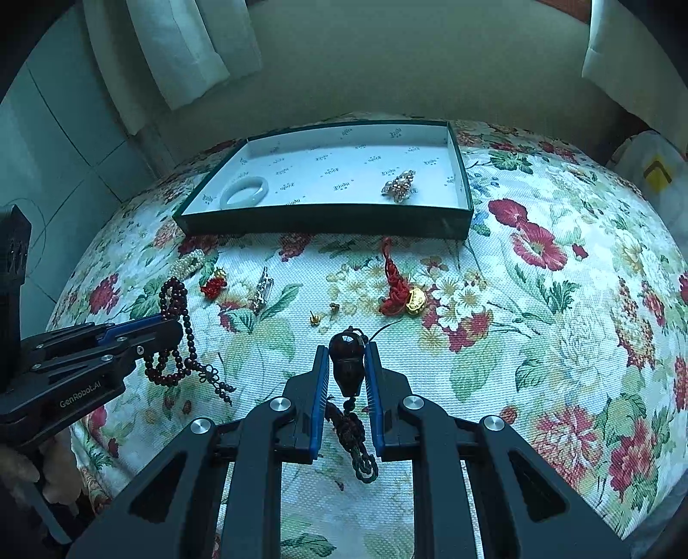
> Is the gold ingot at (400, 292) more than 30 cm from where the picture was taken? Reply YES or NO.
NO
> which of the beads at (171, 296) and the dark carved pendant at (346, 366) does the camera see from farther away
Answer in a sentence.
Of the two, the beads at (171, 296) and the dark carved pendant at (346, 366), the farther is the beads.
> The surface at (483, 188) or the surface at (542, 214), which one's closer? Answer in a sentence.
Of the surface at (483, 188) and the surface at (542, 214), the one nearer the lens is the surface at (542, 214).
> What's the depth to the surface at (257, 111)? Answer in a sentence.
The distance from the camera to the surface at (257, 111) is 52.6 cm.
